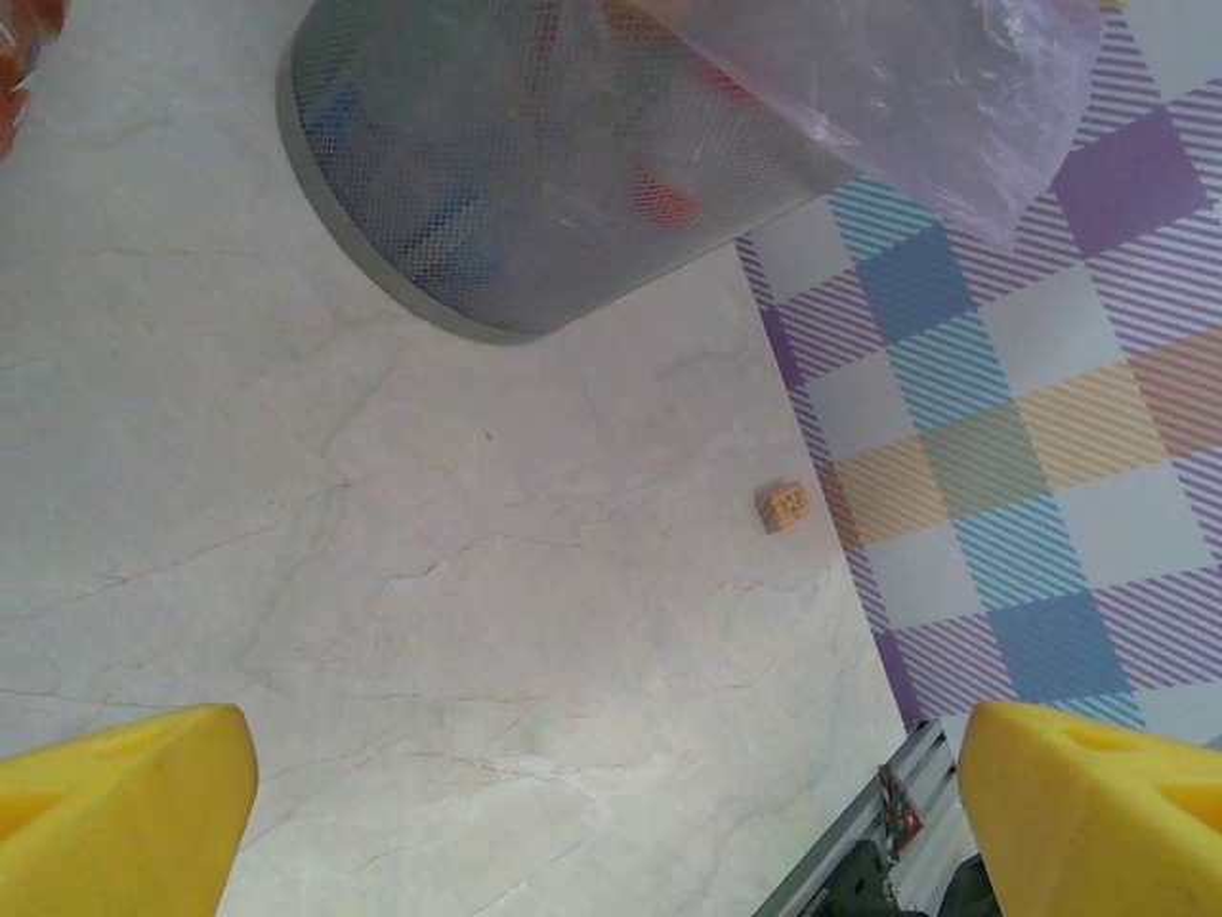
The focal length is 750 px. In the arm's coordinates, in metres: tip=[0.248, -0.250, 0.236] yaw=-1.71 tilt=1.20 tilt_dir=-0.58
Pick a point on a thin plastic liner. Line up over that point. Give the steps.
Thin plastic liner: pixel (917, 96)
Going straight down, the gripper lands at: (61, 849)
Error right in the image ~ 0.099 m
Error up in the image ~ 0.201 m
Image right, in the arm's axes = (cos(yaw), sin(yaw)) = (cos(-1.71), sin(-1.71)) = (-0.139, -0.990)
Image up, in the arm's axes = (-sin(yaw), cos(yaw)) = (0.990, -0.139)
Move = error right * image right + error up * image up = 0.099 * (-0.139, -0.990) + 0.201 * (0.990, -0.139) = (0.185, -0.126) m
Target = tip + move = (0.248, -0.250) + (0.185, -0.126) = (0.433, -0.376) m
Length of the move = sqrt(0.185**2 + (-0.126)**2) = 0.224 m
Lined up already (within 0.02 m)? 0.224 >= 0.02, so no
